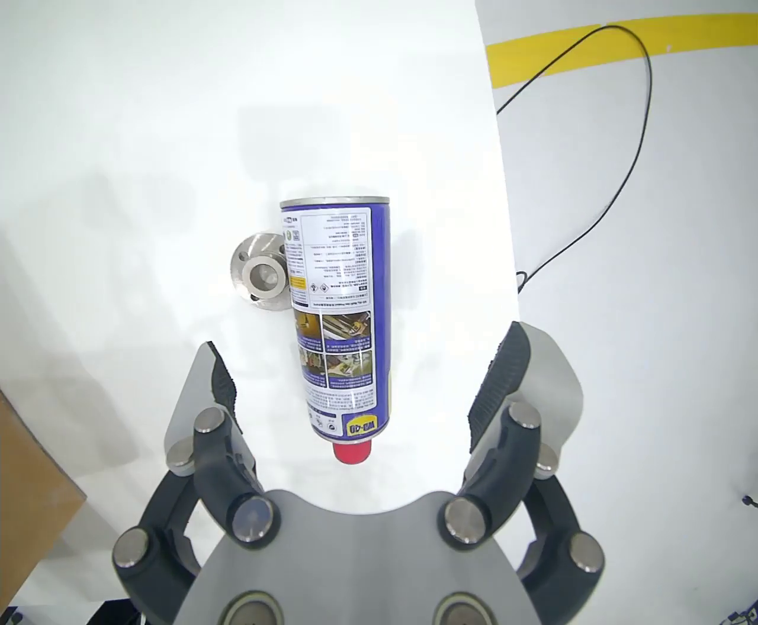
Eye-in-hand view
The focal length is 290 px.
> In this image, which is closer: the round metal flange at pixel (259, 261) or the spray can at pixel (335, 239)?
the spray can
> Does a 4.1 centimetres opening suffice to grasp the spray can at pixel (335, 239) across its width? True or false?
false
